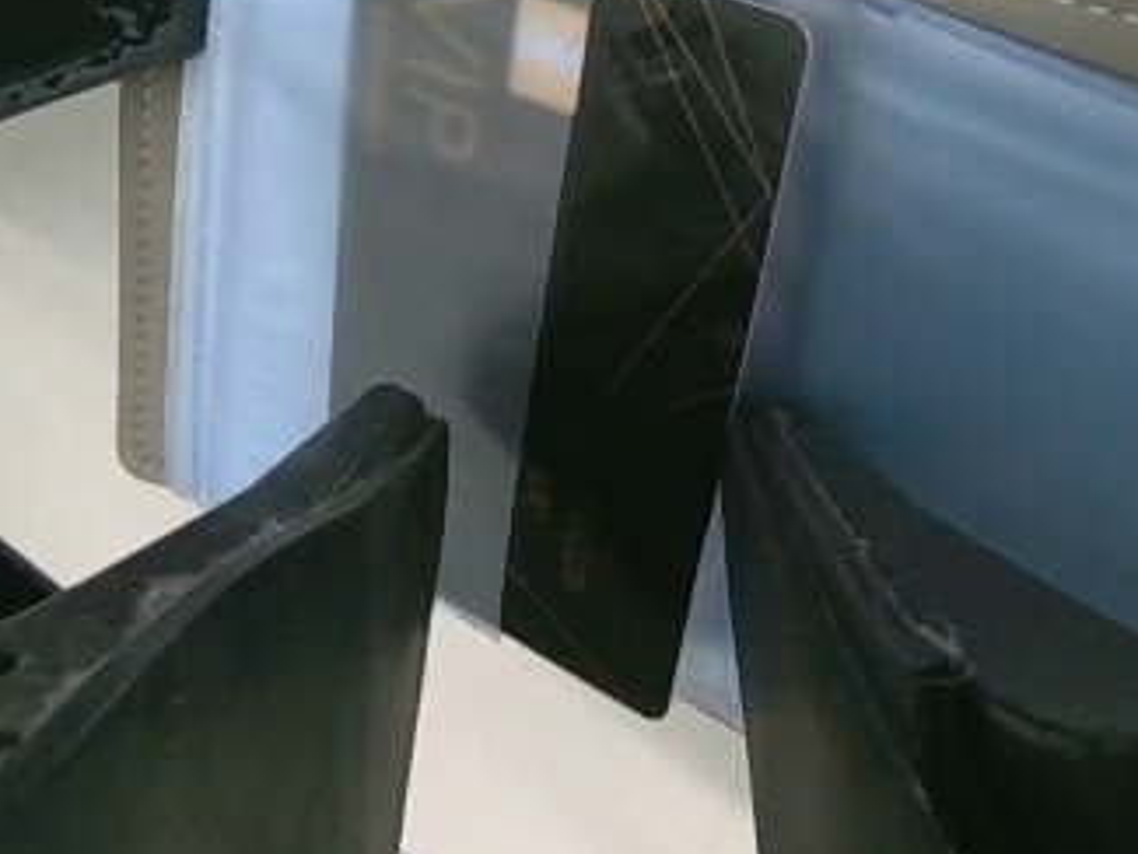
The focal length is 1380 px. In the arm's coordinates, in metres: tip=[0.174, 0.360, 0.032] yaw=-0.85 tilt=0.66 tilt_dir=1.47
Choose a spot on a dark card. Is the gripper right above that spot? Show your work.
Dark card: pixel (667, 222)
Going straight down, the gripper lands at: (602, 397)
Error right in the image ≈ 0.007 m
Error up in the image ≈ 0.022 m
Image right, in the arm's axes = (cos(yaw), sin(yaw)) = (cos(-0.85), sin(-0.85)) = (0.660, -0.751)
Image up, in the arm's axes = (-sin(yaw), cos(yaw)) = (0.751, 0.660)
Move = error right × image right + error up × image up = 0.007 × (0.660, -0.751) + 0.022 × (0.751, 0.660) = (0.021, 0.009) m
Goal = tip + move = (0.174, 0.360) + (0.021, 0.009) = (0.195, 0.369) m
Length of the move = √(0.021² + 0.009²) = 0.023 m
Lined up (within 0.02 m)? 0.023 ≥ 0.02, so no
